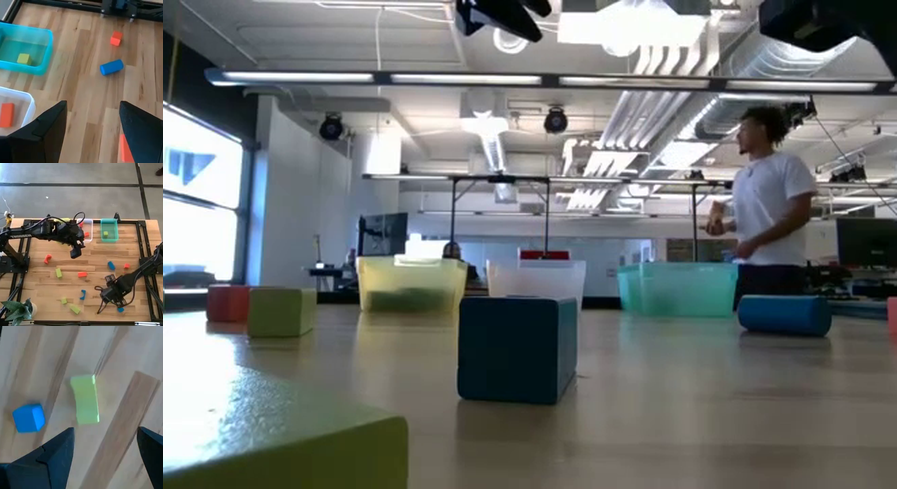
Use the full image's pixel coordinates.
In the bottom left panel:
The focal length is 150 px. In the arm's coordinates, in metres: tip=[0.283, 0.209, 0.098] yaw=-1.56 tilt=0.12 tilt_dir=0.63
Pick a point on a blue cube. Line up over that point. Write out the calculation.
Blue cube: at (29, 418)
Where the gripper would land: (105, 401)
Gap right in the picture ≈ -0.100 m
Gap up in the picture ≈ -0.016 m
Picture right, in the arm's axes = (cos(yaw), sin(yaw)) = (cos(-1.56), sin(-1.56)) = (0.011, -1.000)
Picture up, in the arm's axes = (-sin(yaw), cos(yaw)) = (1.000, 0.011)
Move = gap right * picture right + gap up * picture up = -0.100 * (0.011, -1.000) + (-0.016) * (1.000, 0.011) = (-0.017, 0.100) m
Target = tip + move = (0.283, 0.209) + (-0.017, 0.100) = (0.266, 0.309) m
Length of the move = sqrt((-0.017)^2 + 0.100^2) = 0.101 m
Lined up before the move (within 0.02 m)? 0.101 >= 0.02, so no
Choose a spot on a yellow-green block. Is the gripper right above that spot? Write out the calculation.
Yellow-green block: at (84, 400)
Where the gripper would land: (105, 401)
Gap right in the picture ≈ -0.027 m
Gap up in the picture ≈ 0.007 m
Picture right, in the arm's axes = (cos(yaw), sin(yaw)) = (cos(-1.56), sin(-1.56)) = (0.011, -1.000)
Picture up, in the arm's axes = (-sin(yaw), cos(yaw)) = (1.000, 0.011)
Move = gap right * picture right + gap up * picture up = -0.027 * (0.011, -1.000) + 0.007 * (1.000, 0.011) = (0.007, 0.027) m
Target = tip + move = (0.283, 0.209) + (0.007, 0.027) = (0.290, 0.236) m
Length of the move = sqrt(0.007^2 + 0.027^2) = 0.028 m
Lined up (within 0.02 m)? 0.028 >= 0.02, so no
